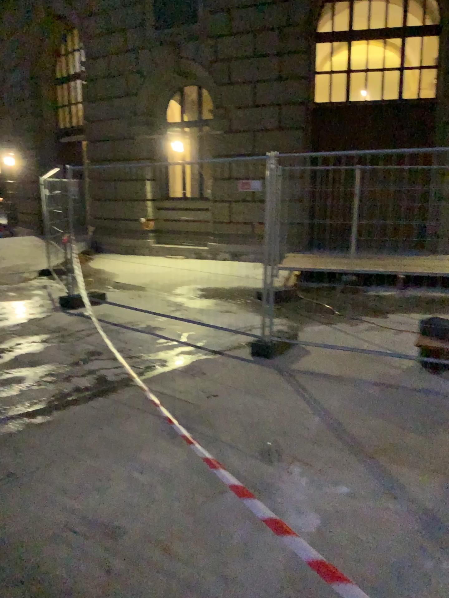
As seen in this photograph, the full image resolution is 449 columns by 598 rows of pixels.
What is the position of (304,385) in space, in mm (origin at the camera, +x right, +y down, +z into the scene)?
(675, 781, 4172)

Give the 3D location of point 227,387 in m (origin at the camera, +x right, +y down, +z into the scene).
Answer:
(0.03, 0.79, 4.13)

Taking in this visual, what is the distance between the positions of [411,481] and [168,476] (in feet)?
4.43

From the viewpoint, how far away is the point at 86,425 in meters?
3.40

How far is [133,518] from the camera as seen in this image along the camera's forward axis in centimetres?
239

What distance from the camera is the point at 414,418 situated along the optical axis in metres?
3.55

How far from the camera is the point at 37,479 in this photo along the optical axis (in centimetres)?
274

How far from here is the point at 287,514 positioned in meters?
2.44

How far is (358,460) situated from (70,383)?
2409mm

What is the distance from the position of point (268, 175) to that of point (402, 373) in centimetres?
217

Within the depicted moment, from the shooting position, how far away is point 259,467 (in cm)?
288

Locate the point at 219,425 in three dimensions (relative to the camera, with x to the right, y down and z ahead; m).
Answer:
(-0.03, 0.92, 3.43)

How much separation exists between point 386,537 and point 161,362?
2.86 metres

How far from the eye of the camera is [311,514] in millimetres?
2445

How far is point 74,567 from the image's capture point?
2.08 m

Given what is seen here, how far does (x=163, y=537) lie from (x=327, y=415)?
5.54 ft

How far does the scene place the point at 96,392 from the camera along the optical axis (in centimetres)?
397

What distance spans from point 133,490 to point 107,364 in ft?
6.97
